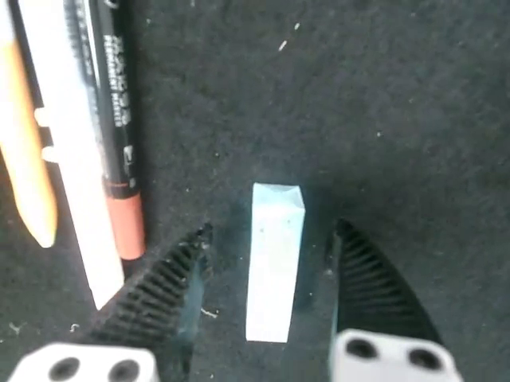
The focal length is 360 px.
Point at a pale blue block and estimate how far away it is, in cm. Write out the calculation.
Position in the image: (275, 263)
Edges: (249, 262), (298, 264)
Apparent size = √((298 - 249)² + (264 - 262)²) = 49 px
True size ≈ 1.6 cm
Distance = focal length · true size / apparent size = 360 · 1.6 / 49 = 11.8 cm
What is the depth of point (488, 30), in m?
0.101
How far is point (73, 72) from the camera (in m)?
0.103
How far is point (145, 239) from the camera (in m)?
0.137
